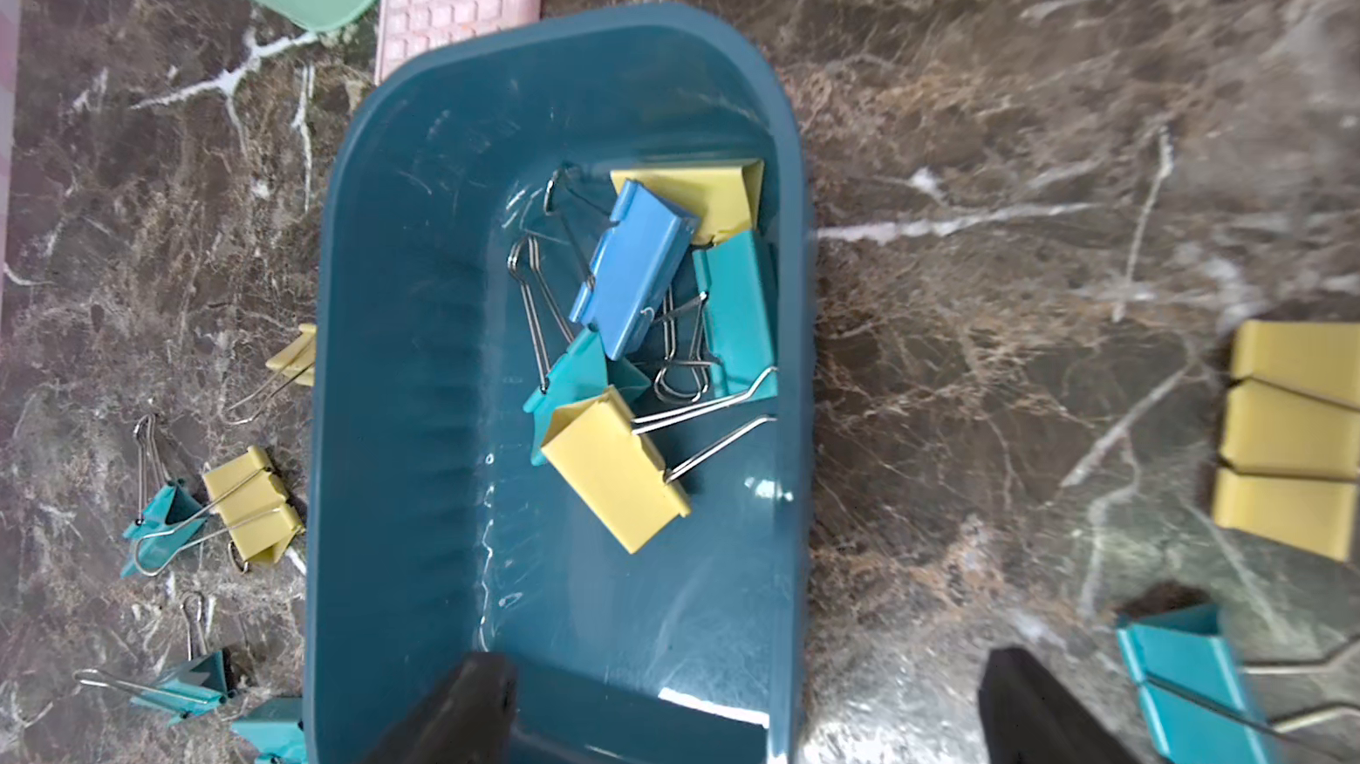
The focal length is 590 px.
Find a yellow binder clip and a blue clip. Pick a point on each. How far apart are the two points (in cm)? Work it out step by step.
Yellow binder clip: at (598, 451), depth ≈ 19.6 cm
Blue clip: at (633, 262), depth ≈ 20.2 cm
Gap in the image plane ≈ 6.1 cm
Depth gap = 20.2 - 19.6 = 0.6 cm
Straight-line distance = sqrt(gap in the image plane^2 + depth gap^2) = sqrt(6.1^2 + 0.6^2) = 6.1 cm
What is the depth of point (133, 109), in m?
0.365
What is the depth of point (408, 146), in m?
0.201
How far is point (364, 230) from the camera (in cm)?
19.4
